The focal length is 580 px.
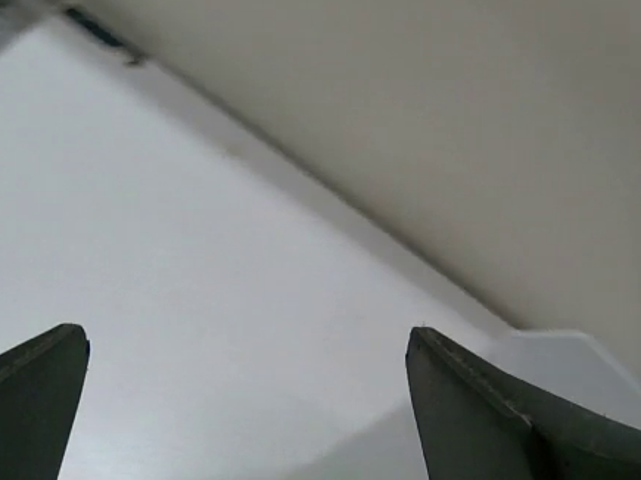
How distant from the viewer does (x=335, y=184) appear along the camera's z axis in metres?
0.81

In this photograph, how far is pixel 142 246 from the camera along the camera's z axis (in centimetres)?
58.2

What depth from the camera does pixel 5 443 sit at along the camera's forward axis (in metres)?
0.10

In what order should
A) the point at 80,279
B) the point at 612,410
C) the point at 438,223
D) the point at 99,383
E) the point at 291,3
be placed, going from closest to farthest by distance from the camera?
the point at 612,410 < the point at 99,383 < the point at 80,279 < the point at 291,3 < the point at 438,223

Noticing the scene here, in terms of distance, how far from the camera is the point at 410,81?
0.68 m

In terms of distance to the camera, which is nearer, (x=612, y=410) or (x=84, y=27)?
(x=612, y=410)

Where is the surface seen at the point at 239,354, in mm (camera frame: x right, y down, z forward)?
(-84, 118, 586)

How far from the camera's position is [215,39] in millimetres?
689

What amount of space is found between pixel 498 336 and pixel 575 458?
2.781 feet

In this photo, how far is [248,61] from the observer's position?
70.2cm

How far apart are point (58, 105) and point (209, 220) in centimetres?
20.5

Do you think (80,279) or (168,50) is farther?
(168,50)

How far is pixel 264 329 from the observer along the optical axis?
0.62m

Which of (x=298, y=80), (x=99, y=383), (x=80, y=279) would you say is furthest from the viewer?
(x=298, y=80)

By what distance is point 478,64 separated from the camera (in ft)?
2.14

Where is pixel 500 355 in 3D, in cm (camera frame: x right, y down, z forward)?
(13.1, 8.6, 43.5)

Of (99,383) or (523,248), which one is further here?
(523,248)

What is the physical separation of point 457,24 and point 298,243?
0.983 ft

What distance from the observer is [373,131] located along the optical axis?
73.7cm

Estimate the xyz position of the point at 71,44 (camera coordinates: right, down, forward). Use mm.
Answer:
(-290, -228, 660)

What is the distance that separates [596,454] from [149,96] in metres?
0.70

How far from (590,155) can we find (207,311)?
1.551ft

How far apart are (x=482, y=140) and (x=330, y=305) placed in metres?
0.27
